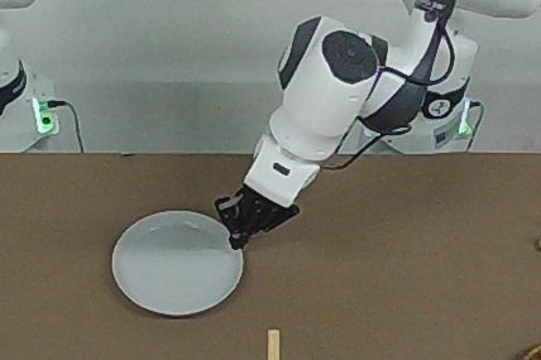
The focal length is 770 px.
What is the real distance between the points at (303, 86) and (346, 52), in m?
0.059
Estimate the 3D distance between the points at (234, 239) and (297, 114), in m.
0.259
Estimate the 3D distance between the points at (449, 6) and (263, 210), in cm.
33.9
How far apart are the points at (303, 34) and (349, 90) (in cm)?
12.0
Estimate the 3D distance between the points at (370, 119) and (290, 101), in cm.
13.0
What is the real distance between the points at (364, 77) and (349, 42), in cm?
4.6
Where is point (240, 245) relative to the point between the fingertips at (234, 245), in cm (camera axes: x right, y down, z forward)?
0.9, 0.1, -1.1
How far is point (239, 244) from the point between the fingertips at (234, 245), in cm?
2.2
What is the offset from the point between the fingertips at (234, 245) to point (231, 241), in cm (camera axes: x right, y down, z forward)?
-0.4, -0.4, -2.4
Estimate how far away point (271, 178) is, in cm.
92.5
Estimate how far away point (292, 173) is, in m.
0.935
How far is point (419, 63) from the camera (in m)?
0.940
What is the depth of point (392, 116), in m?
0.955
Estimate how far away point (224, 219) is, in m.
1.036
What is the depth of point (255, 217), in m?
1.048
